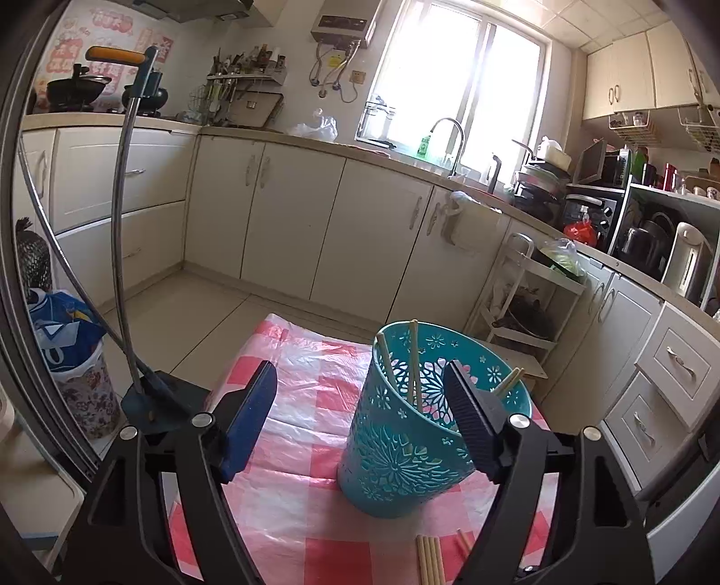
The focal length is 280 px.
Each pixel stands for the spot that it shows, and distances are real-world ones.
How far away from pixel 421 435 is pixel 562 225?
184.4 cm

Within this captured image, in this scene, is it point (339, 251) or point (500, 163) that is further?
point (500, 163)

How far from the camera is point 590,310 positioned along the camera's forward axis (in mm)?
860

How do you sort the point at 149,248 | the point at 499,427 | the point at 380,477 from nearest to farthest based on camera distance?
the point at 499,427
the point at 380,477
the point at 149,248

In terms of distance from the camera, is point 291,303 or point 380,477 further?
point 291,303

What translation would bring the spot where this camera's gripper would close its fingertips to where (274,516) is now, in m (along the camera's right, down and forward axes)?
(-0.075, 0.165, 0.050)

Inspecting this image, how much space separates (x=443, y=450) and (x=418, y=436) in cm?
1.8

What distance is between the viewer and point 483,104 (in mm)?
1361

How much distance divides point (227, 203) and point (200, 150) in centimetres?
33.0

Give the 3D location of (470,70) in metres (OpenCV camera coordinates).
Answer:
(0.736, -1.462, 1.273)

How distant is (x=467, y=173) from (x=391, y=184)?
784 mm

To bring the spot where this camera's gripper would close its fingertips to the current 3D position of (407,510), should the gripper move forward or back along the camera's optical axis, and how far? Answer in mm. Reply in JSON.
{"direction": "forward", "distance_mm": 64}

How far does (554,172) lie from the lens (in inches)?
48.24

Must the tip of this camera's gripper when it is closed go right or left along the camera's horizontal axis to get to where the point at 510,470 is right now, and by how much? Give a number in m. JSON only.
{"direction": "right", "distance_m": 0.039}

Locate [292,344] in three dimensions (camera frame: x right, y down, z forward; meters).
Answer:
(-0.104, 0.079, 0.422)

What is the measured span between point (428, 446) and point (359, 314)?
3.670 ft

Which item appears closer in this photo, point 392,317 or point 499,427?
point 499,427

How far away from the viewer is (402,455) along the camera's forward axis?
15.7 cm

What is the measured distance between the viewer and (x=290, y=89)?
1297 millimetres

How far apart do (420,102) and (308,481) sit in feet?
6.055

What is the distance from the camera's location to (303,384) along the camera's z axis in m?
0.352

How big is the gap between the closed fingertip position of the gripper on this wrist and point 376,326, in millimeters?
1155

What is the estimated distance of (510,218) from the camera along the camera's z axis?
1.072 metres

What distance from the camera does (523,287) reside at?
3.719 ft

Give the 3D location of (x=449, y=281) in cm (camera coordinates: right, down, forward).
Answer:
(40.2, -5.0, 118.1)

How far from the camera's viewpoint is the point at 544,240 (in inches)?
42.09

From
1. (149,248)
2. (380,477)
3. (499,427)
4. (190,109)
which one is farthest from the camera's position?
(190,109)
